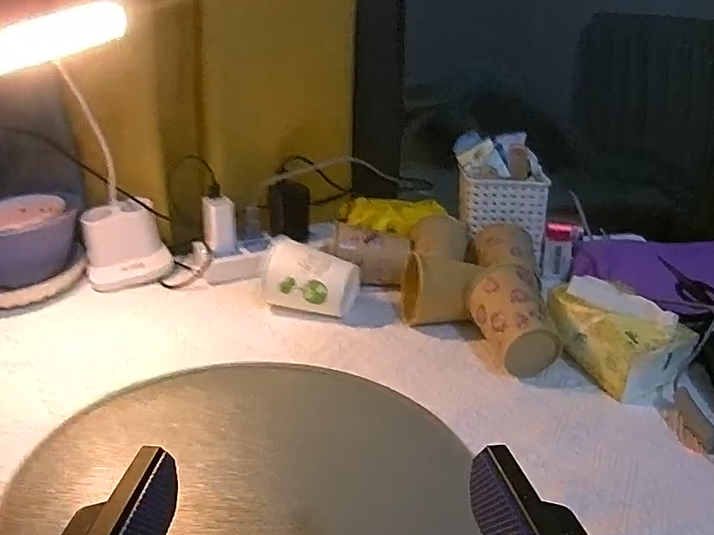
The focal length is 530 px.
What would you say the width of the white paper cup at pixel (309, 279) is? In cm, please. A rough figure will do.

~6 centimeters

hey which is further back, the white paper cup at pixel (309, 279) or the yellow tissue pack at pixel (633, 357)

The white paper cup

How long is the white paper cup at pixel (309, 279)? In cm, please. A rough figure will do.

~9 centimeters

